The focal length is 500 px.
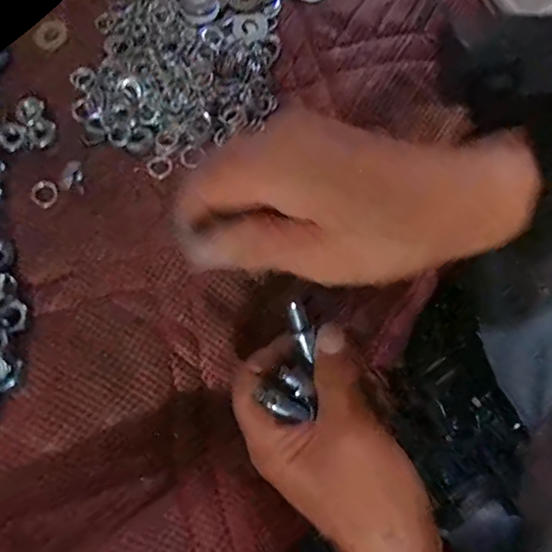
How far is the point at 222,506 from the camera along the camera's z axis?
23.6 centimetres

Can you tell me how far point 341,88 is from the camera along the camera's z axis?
0.302 meters

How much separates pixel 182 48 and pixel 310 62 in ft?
0.250

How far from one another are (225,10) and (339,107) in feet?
0.311

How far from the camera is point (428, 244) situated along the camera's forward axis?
194 millimetres

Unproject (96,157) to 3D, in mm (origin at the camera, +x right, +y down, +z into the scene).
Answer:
(-101, -67, 285)

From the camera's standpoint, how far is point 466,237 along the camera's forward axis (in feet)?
0.637

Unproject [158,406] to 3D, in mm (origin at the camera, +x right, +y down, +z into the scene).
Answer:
(-59, 66, 253)

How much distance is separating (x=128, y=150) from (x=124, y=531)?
7.68 inches

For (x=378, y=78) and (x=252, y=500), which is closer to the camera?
(x=252, y=500)

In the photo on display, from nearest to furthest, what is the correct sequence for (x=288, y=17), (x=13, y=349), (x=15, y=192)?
(x=13, y=349)
(x=15, y=192)
(x=288, y=17)

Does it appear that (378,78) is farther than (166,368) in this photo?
Yes

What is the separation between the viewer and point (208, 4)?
30.7 cm

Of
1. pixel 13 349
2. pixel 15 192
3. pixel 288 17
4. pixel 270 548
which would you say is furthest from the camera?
pixel 288 17

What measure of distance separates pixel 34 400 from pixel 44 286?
0.194ft

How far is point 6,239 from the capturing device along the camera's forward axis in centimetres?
26.9

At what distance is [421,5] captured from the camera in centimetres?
31.4

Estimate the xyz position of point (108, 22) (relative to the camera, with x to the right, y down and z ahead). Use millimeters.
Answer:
(-106, -160, 319)

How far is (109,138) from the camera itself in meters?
0.288

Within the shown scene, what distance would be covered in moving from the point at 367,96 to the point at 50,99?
0.188m

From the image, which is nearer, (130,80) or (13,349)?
(13,349)

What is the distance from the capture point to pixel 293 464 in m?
0.230

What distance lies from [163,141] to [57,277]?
0.313 ft
